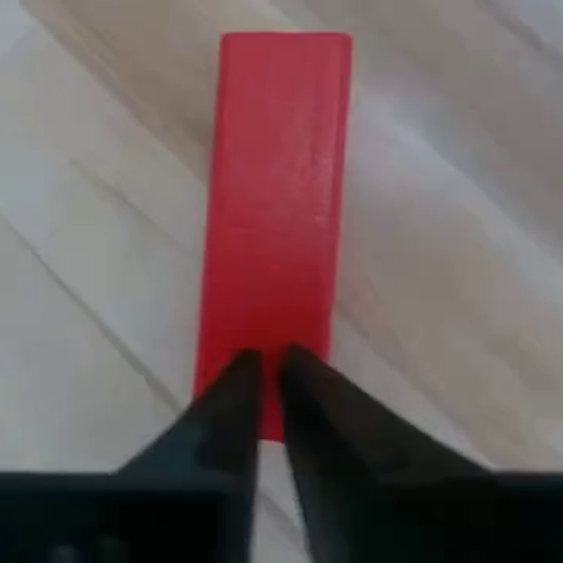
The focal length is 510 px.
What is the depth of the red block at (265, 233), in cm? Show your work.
Real size ≈ 2.5 cm
Edge pixels: (208, 229), (336, 239)
Size in pixels = sqrt((336 - 208)^2 + (239 - 229)^2) = 128 px
Distance from the camera = focal length * real size / size in pixels = 510 * 2.5 / 128 = 10.0 cm
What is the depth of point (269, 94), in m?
0.098
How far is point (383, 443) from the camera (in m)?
0.066
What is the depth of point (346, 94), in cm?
9.7
